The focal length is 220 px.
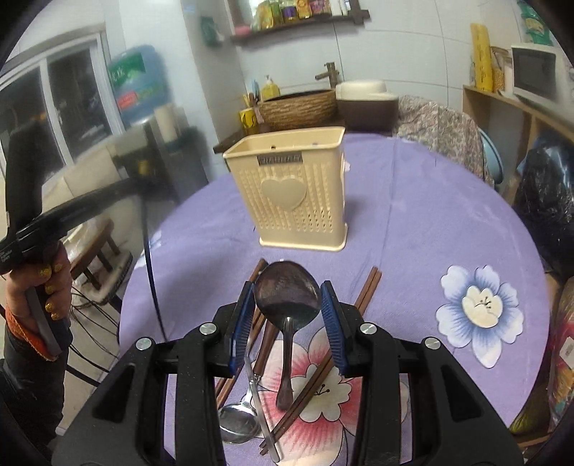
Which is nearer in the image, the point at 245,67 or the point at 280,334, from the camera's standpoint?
the point at 280,334

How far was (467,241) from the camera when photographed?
251 millimetres

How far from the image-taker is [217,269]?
32.3cm

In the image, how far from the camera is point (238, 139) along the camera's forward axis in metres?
0.961

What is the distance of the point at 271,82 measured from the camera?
104.0 cm

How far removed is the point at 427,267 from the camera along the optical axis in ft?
0.801

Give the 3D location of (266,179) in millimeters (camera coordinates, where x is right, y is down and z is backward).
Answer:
(-25, -61, -255)

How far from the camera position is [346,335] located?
0.239ft

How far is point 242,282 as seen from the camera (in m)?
0.295

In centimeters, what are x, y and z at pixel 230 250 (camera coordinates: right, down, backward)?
(-9.4, 3.1, -35.1)

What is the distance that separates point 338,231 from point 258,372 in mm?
198

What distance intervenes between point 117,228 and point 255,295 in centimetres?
121.0

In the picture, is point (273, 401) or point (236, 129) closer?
point (273, 401)

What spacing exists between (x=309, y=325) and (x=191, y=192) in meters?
1.038

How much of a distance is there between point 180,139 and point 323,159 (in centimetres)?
88.3

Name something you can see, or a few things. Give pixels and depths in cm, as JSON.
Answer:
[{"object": "wooden spoon", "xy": [267, 344], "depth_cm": 21.4}, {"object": "purple flowered tablecloth", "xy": [430, 222], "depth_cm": 29.9}, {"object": "metal spoon", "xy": [287, 290], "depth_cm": 10.9}, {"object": "holder", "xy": [297, 193], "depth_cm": 25.6}]

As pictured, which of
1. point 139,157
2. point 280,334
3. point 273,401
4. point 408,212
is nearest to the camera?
point 273,401

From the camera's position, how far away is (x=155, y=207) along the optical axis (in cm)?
104.1
